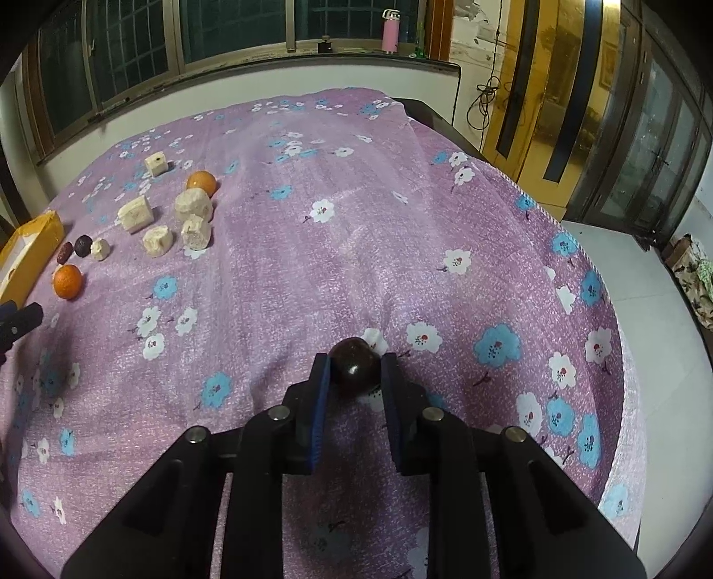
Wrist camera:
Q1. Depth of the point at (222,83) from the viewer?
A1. 33.7 inches

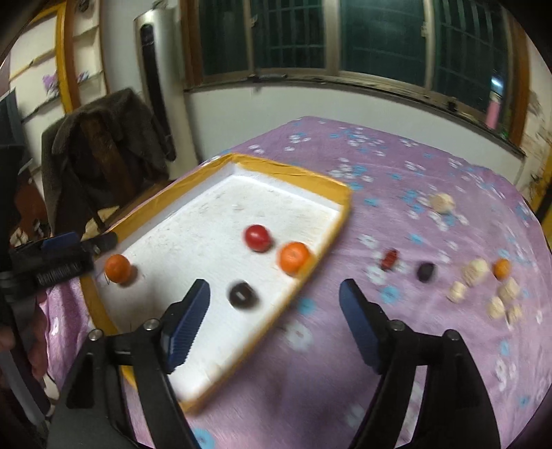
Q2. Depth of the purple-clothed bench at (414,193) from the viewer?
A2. 12.3 inches

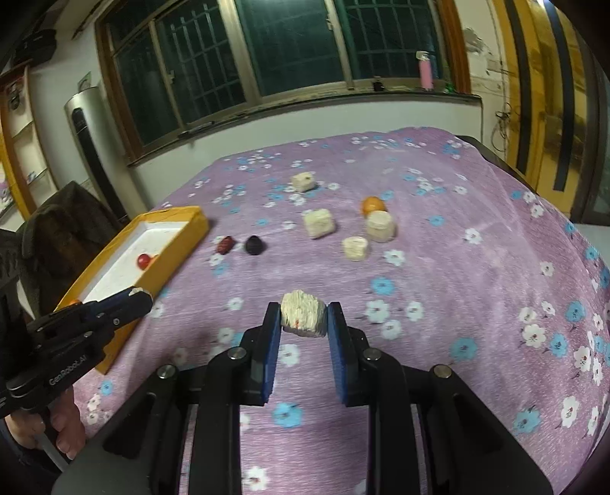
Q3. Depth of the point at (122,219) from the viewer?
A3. 58.0 inches

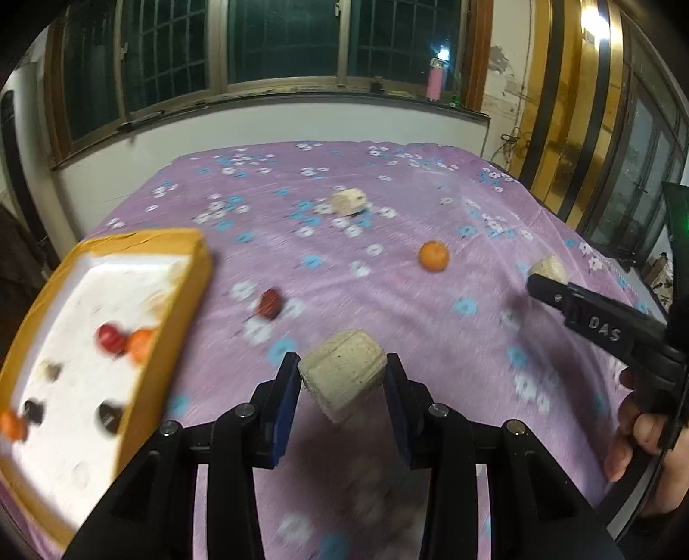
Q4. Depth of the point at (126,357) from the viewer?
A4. 6.5 inches

